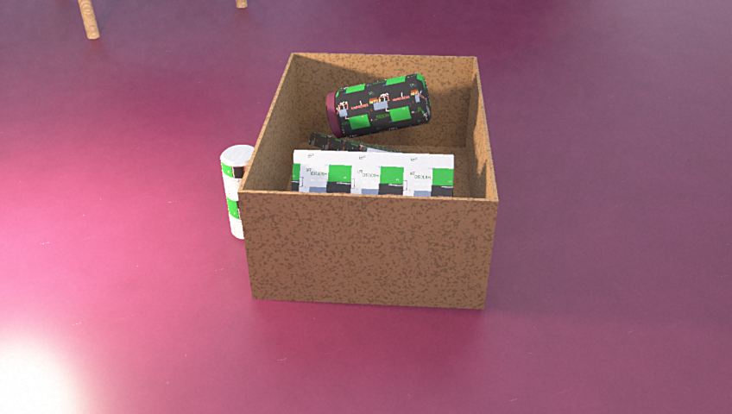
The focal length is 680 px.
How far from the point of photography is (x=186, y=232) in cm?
100.2

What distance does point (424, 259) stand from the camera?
0.83 m

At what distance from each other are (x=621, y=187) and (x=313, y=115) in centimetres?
52.2

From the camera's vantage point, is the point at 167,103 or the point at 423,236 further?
the point at 167,103

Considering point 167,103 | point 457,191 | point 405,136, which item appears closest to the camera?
point 457,191

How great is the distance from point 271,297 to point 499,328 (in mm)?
293

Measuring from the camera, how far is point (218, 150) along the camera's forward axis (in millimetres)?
1189

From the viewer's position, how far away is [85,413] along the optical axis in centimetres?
74.4

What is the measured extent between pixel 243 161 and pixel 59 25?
40.77 inches

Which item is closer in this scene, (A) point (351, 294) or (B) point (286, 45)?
(A) point (351, 294)

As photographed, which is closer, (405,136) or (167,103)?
(405,136)

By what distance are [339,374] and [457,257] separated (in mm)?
198

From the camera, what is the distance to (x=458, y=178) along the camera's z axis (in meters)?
1.11

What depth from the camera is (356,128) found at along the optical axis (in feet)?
3.26

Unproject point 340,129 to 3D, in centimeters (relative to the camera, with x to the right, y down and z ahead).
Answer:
(-3.8, -11.4, 100.2)

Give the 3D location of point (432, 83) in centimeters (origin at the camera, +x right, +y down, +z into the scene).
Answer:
(11.0, -20.4, 112.0)

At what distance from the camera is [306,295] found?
34.54 inches

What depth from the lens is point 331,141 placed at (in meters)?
1.02

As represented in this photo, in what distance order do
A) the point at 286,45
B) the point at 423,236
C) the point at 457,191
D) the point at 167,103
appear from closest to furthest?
1. the point at 423,236
2. the point at 457,191
3. the point at 167,103
4. the point at 286,45

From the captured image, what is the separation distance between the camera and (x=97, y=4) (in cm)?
178.6

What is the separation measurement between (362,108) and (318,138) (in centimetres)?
11.4

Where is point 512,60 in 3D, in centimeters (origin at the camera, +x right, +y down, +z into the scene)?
(32.0, -32.0, 148.7)

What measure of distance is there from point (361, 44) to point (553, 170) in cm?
62.4
